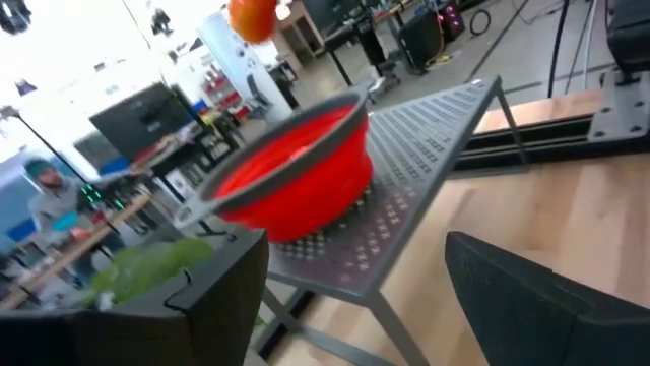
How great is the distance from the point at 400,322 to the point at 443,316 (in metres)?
0.11

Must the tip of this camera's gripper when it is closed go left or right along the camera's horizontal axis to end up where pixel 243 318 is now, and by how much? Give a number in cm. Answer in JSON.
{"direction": "left", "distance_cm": 3.2}

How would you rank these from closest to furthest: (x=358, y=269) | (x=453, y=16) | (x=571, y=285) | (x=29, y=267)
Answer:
(x=571, y=285)
(x=358, y=269)
(x=29, y=267)
(x=453, y=16)

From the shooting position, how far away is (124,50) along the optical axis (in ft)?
12.79

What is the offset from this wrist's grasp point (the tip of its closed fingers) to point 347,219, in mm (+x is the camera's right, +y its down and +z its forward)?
(8, 11, 191)

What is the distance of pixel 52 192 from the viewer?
2.64 metres

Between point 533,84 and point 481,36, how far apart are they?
1823 mm

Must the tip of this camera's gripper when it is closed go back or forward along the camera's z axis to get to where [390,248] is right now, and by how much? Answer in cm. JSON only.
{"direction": "forward", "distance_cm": 12.6}

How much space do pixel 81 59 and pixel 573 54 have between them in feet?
15.68

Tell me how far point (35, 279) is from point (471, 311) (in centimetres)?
303.5

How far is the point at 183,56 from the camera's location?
426.3 cm

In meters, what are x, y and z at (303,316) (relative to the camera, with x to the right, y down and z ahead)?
(-0.033, 0.174, 0.438)

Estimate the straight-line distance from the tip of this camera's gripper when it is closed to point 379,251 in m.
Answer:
0.14

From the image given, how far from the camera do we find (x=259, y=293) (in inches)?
3.78

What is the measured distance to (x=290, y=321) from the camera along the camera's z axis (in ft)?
1.39

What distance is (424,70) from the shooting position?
390.8 cm

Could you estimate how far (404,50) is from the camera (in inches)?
152.40

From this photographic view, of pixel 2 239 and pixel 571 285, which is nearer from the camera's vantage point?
pixel 571 285

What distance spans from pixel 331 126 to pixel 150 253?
0.23 m

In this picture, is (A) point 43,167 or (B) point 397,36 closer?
(A) point 43,167

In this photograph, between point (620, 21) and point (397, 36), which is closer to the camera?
point (620, 21)

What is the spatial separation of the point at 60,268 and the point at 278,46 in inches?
153.14

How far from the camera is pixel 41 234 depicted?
238.7cm

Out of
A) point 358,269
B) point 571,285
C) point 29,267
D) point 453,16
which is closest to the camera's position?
point 571,285

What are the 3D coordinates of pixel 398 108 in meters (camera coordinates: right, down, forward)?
(0.102, -0.113, 0.477)

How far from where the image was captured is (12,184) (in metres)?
2.57

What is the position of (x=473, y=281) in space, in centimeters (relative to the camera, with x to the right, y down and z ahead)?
(4.0, 2.6, 8.9)
